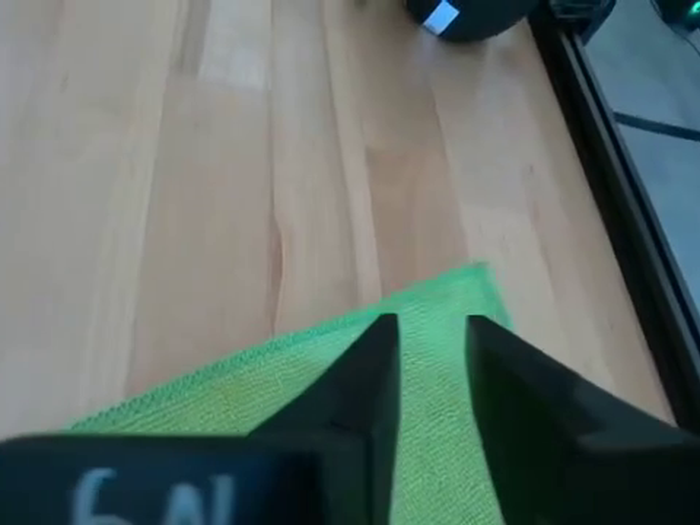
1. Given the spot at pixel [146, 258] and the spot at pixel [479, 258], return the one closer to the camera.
The spot at pixel [146, 258].
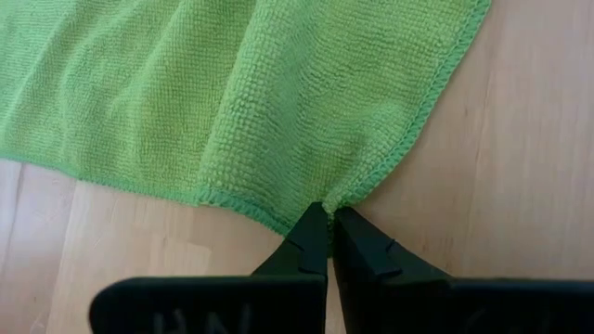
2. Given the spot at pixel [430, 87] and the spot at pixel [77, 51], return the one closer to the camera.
The spot at pixel [430, 87].
